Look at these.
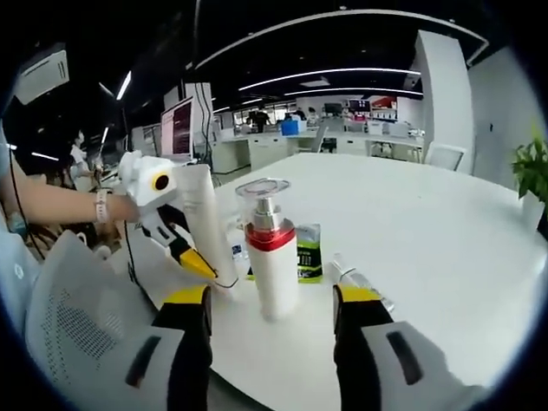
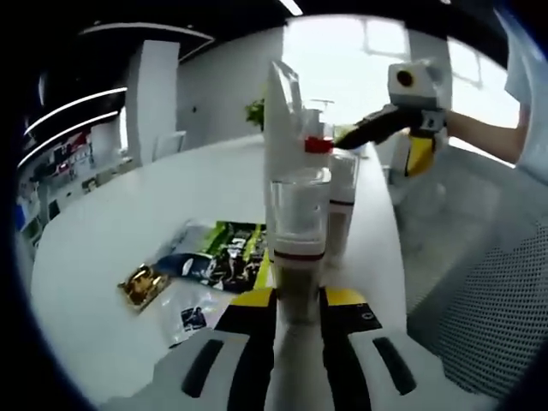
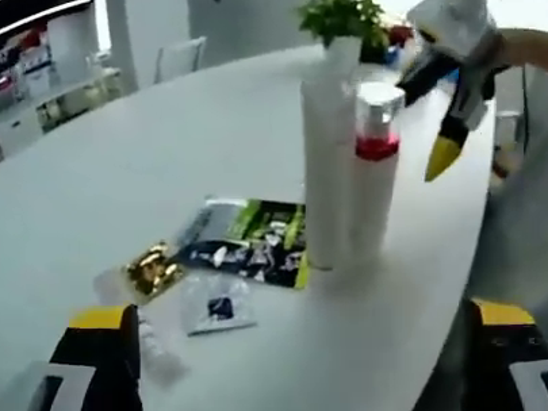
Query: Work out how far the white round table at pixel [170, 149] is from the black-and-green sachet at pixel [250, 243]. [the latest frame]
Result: 0.31 meters
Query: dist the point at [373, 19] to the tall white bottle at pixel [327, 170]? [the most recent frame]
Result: 1.02 meters
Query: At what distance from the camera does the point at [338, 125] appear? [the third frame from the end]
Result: 3.81 meters
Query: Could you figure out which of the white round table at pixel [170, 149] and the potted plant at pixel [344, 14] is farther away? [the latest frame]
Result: The potted plant
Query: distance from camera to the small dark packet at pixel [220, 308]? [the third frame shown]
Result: 0.25 meters
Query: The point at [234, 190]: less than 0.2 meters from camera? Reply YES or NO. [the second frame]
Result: NO
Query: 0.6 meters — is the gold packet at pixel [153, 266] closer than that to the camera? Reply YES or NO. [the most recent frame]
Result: YES
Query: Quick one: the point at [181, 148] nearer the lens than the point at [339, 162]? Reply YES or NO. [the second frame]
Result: NO
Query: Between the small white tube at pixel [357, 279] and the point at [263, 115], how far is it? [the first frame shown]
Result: 4.64 meters
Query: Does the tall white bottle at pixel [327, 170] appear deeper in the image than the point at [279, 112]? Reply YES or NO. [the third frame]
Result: NO
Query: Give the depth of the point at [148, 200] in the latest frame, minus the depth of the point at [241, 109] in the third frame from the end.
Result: -4.40 meters
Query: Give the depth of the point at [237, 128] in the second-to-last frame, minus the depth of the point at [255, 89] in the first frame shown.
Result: -2.02 meters
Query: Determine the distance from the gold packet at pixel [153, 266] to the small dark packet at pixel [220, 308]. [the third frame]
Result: 0.10 meters
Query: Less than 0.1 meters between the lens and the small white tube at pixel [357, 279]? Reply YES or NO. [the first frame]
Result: NO
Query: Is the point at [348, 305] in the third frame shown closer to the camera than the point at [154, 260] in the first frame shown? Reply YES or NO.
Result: YES
